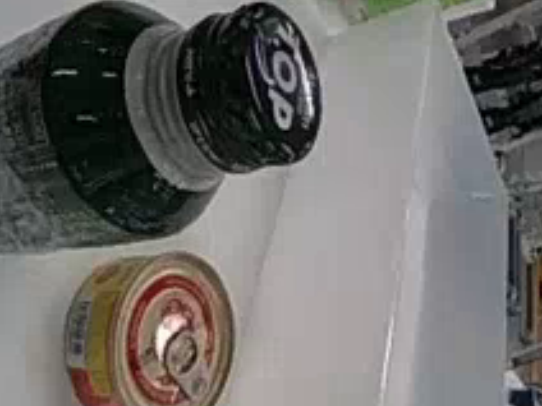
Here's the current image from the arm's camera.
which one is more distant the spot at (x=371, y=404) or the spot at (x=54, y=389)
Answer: The spot at (x=371, y=404)
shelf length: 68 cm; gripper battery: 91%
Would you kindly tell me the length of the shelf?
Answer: 68 cm
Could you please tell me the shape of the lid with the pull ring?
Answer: Round, like a disc
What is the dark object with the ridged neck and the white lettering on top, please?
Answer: A bottle with a black cap
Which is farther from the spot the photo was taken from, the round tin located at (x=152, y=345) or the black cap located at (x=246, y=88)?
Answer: The round tin
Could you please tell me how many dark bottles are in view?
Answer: There is one dark bottle.
